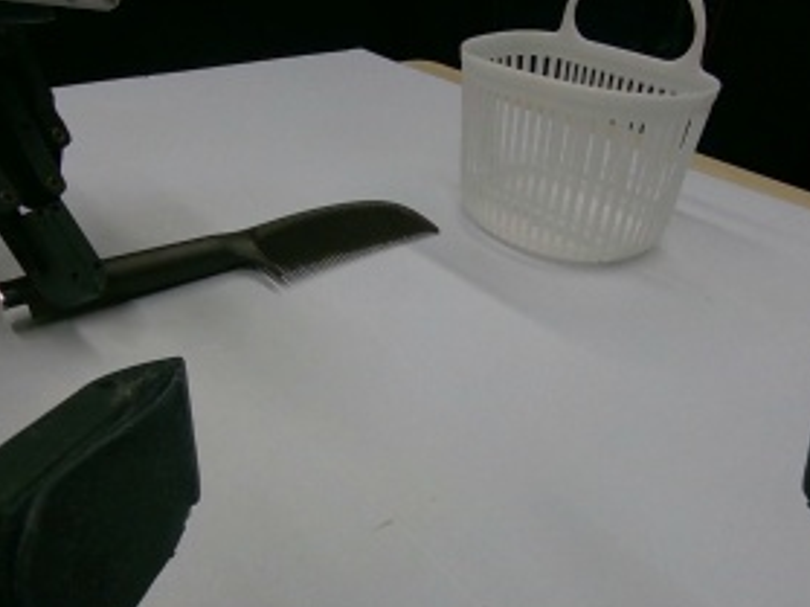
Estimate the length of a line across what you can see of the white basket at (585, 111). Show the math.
Actual span: about 12.4 cm
Edges: (463, 127), (701, 127)
Apparent span = 701 - 463 = 238 px
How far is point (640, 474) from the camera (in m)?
0.229
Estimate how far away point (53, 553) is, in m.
0.058
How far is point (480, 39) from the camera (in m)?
0.362
